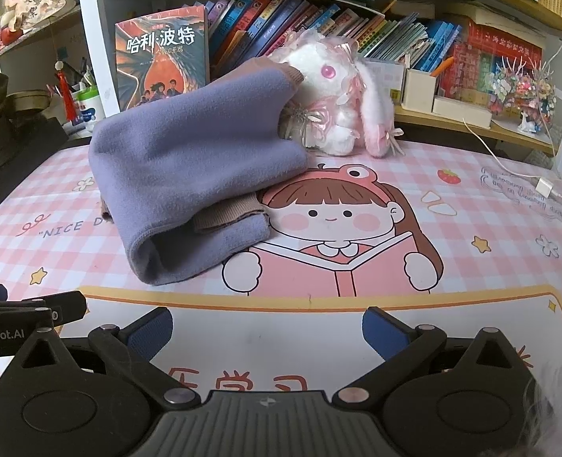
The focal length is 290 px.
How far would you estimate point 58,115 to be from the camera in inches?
20.72

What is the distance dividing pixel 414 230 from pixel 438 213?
0.163 ft

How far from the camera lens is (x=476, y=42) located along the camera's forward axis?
37.8cm

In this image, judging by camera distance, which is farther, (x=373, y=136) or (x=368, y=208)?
(x=373, y=136)

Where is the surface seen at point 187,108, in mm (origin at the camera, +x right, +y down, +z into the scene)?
(-95, -125, 277)

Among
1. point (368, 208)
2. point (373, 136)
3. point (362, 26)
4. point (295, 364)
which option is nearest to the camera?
point (295, 364)

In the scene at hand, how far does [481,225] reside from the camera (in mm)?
287

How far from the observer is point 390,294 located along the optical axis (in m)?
0.224

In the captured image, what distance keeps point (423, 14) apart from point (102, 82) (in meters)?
0.610

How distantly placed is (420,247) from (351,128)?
0.188 metres

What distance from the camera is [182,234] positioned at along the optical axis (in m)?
0.263

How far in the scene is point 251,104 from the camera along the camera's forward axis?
0.313 meters

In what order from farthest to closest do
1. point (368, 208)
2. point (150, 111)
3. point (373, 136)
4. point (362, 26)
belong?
point (362, 26) > point (373, 136) > point (368, 208) > point (150, 111)

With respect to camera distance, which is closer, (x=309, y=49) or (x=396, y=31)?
(x=309, y=49)

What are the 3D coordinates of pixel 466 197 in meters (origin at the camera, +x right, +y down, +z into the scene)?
(0.240, -0.041, 0.327)

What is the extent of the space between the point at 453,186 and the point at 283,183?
22.8 cm

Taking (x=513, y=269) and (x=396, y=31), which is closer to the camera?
(x=513, y=269)

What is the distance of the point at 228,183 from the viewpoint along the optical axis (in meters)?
0.280

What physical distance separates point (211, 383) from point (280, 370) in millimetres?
47

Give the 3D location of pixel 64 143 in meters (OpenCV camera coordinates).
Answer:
(-0.490, -0.201, 0.520)

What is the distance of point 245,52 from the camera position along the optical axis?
0.455 metres

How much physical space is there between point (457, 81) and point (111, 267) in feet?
1.965

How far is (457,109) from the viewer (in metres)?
0.428
